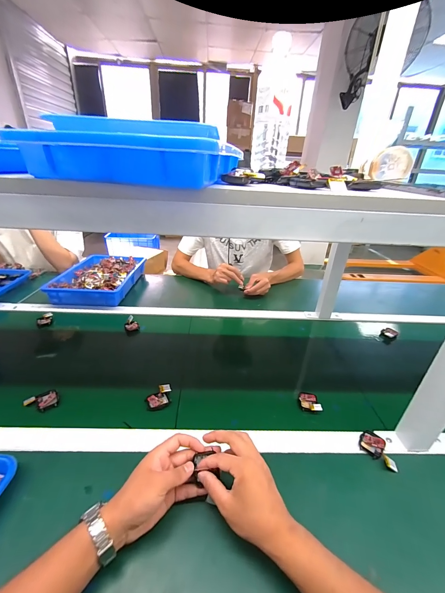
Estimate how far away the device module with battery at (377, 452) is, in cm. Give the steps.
Edges: (358, 441), (398, 471)
Actual size ≈ 8.9 cm
Size in pixels = √((398 − 358)² + (471 − 441)²) = 50 px
Focal length ≈ 260 px
Distance = focal length × actual size / size in pixels = 260 × 8.9 / 50 = 46.3 cm
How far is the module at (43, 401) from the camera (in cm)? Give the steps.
Edges: (23, 406), (58, 394)
Actual size ≈ 7.5 cm
Size in pixels = √((58 − 23)² + (406 − 394)²) = 37 px
Distance = focal length × actual size / size in pixels = 260 × 7.5 / 37 = 52.7 cm
